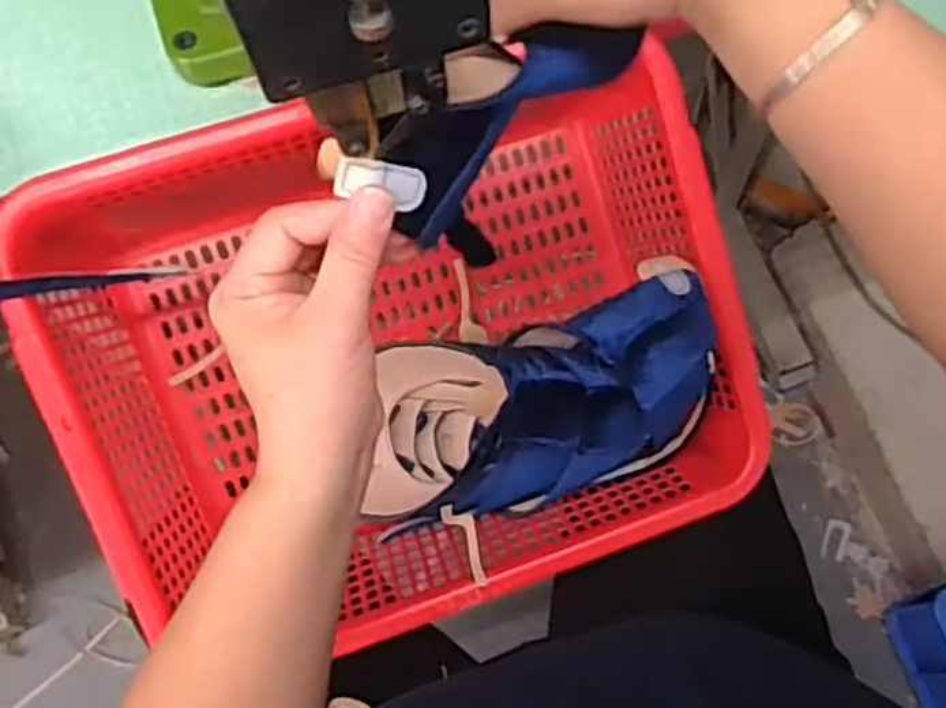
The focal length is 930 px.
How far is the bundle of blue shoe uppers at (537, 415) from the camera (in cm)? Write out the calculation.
Edges: (375, 456), (715, 346)
Physical span ~ 24.2 cm
Apparent span = sqrt((715 - 375)**2 + (456 - 346)**2) = 357 px
Distance from the camera = focal length * physical span / apparent span = 930 * 24.2 / 357 = 63.0 cm
